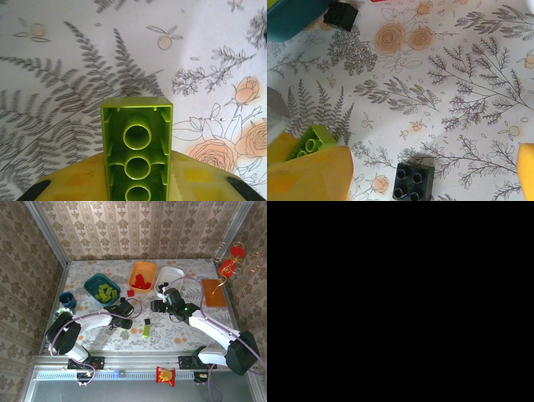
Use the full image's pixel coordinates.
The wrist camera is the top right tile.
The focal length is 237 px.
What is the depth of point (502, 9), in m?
0.248
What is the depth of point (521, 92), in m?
0.221
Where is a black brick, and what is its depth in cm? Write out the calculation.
Position in the image: (414, 183)
Edge pixels: (394, 182), (431, 187)
Apparent size = sqrt((431 - 394)^2 + (187 - 182)^2) = 37 px
True size: about 3.5 cm
Depth = focal length * true size / apparent size = 237 * 3.5 / 37 = 22.4 cm
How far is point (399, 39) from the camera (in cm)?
28.1
